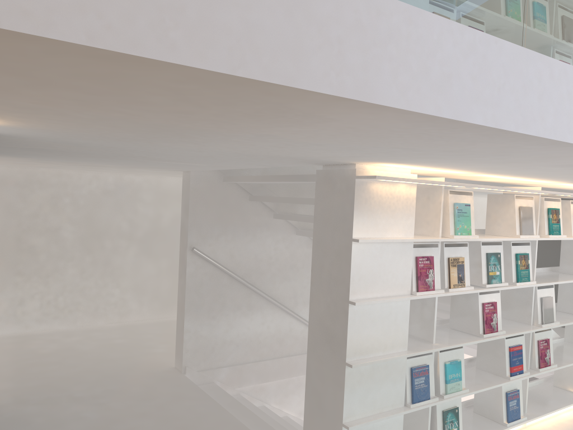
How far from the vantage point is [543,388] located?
166 inches

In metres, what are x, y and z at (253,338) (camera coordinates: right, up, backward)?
(-0.33, -1.21, -4.88)

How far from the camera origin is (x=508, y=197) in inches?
137

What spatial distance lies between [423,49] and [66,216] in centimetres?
539

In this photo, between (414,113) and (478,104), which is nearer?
(414,113)

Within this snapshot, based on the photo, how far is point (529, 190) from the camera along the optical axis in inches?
127

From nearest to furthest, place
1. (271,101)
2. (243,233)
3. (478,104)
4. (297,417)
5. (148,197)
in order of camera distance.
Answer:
(271,101) < (478,104) < (243,233) < (297,417) < (148,197)

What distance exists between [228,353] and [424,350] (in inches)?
92.0

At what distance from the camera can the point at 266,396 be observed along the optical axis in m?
5.01

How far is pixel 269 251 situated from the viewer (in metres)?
4.93

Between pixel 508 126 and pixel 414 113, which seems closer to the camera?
pixel 414 113

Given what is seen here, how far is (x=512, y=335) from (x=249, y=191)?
254cm

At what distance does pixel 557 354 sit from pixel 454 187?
81.4 inches

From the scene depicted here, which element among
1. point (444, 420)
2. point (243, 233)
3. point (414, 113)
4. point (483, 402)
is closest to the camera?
point (414, 113)

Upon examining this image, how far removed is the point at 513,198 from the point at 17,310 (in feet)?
16.7

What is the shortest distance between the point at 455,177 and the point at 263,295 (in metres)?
2.23

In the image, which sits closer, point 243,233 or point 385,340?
point 385,340

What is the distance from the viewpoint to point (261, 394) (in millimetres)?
4968

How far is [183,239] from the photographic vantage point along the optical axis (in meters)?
4.53

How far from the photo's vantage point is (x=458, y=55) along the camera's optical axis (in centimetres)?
115

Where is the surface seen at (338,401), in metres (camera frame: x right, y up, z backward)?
(0.28, -1.00, -2.67)

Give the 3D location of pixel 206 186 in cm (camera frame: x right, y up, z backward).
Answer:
(-73, 26, -452)

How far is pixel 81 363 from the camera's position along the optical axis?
461 cm
